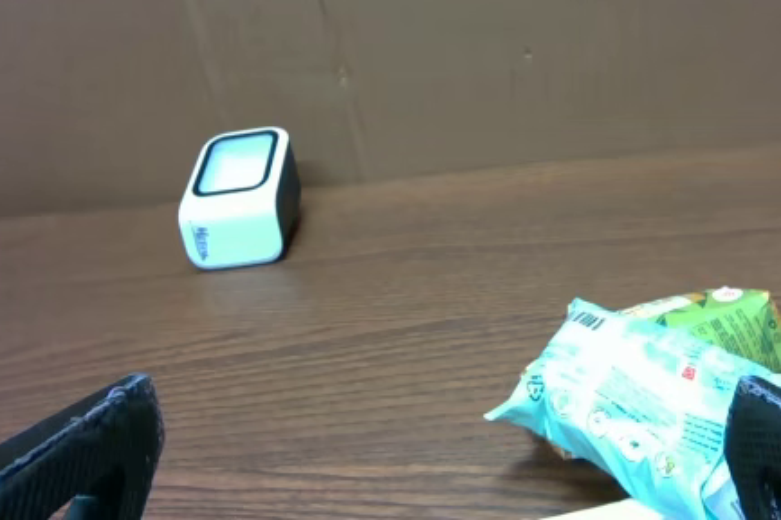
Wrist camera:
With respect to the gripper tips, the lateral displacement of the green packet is 14 cm right.
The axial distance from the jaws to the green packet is 17 cm.
